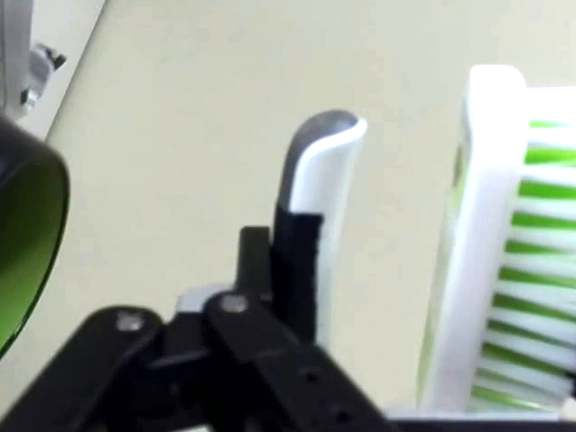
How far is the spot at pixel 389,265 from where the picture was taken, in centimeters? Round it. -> 51 centimetres
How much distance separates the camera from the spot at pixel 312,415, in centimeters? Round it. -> 9 centimetres
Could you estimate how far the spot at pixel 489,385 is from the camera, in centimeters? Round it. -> 14 centimetres
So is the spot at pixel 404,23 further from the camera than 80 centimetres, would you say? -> no
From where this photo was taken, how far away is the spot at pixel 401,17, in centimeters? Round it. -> 54 centimetres
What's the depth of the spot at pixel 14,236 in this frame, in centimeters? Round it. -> 24 centimetres
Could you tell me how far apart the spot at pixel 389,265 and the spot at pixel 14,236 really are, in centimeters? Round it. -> 32 centimetres
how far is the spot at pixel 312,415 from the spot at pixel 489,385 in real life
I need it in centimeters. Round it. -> 7 centimetres
